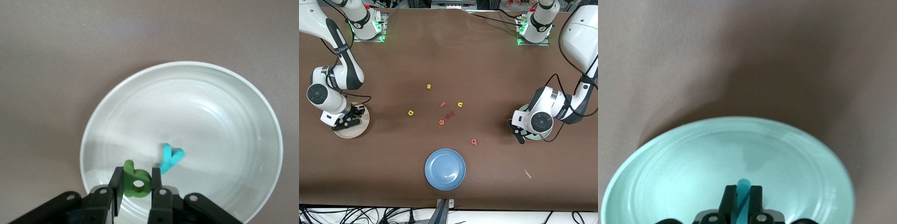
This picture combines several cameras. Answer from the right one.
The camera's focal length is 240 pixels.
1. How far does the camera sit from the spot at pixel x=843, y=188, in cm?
about 19.0 cm
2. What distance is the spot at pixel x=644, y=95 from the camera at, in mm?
about 171 mm
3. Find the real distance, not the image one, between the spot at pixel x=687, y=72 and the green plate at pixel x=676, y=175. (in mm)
about 84 mm
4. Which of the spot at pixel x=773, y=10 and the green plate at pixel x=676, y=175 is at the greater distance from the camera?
the green plate at pixel x=676, y=175
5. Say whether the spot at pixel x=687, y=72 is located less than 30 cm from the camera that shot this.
yes
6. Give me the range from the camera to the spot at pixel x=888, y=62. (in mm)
about 174 mm
